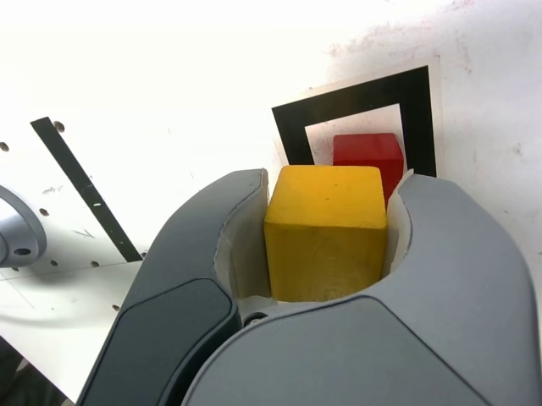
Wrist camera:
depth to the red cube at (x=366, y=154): 8 inches
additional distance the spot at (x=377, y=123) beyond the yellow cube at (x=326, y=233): 4 inches
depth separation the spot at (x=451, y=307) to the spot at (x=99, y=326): 13 inches
